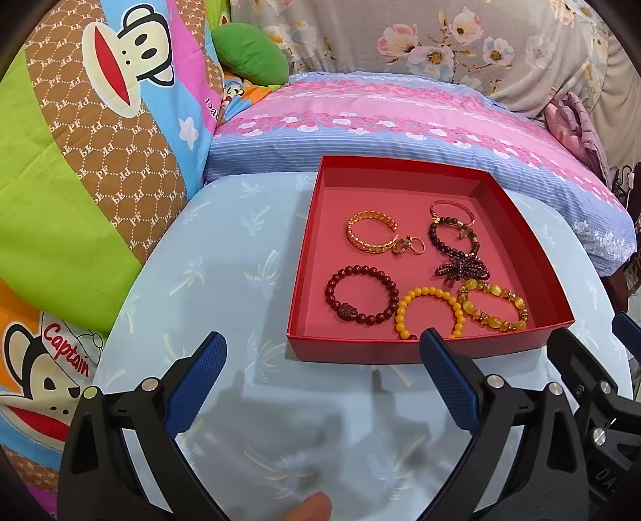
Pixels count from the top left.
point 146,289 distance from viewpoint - 23 centimeters
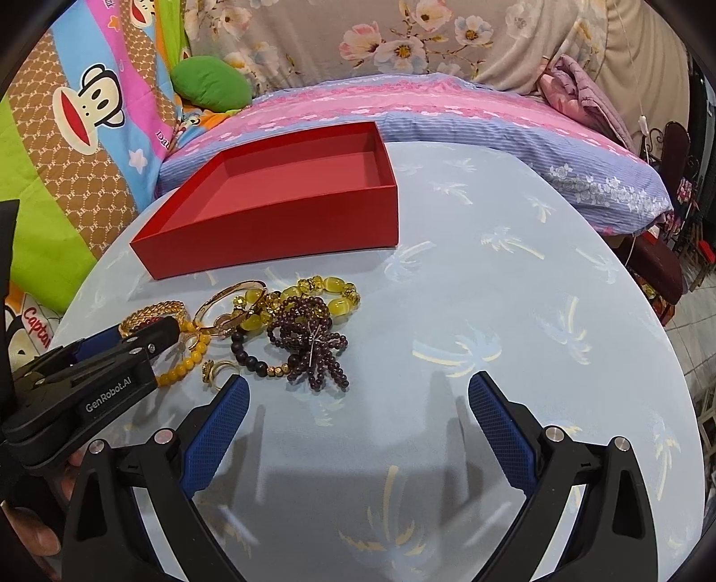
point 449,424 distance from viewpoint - 12 centimeters
